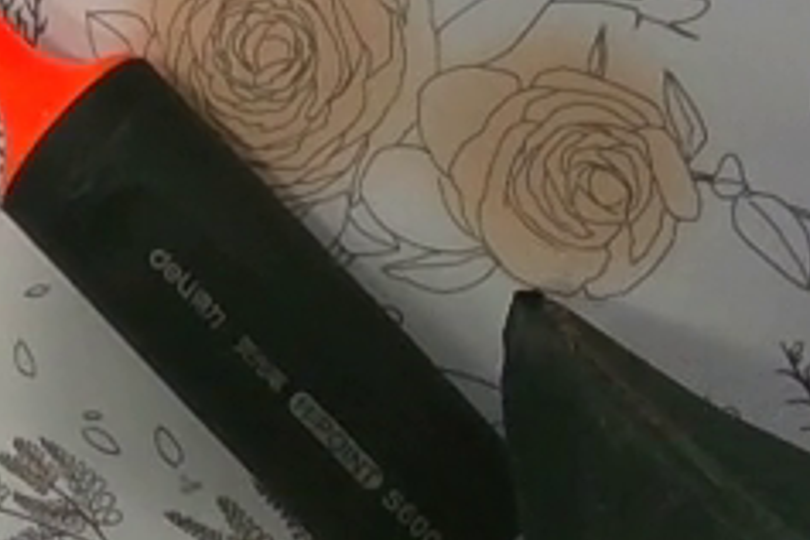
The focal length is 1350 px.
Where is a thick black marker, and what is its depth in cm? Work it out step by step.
Position in the image: (131, 193)
Edges: (141, 357), (291, 217)
Size in pixels = sqrt((291 - 141)**2 + (357 - 217)**2) = 205 px
Actual size ~ 2.5 cm
Distance from the camera = focal length * actual size / size in pixels = 1350 * 2.5 / 205 = 16.5 cm
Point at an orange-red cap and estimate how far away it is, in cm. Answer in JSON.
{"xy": [32, 87], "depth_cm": 17.3}
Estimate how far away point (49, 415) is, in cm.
18.6
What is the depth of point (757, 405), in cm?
14.7
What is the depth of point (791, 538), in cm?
8.2
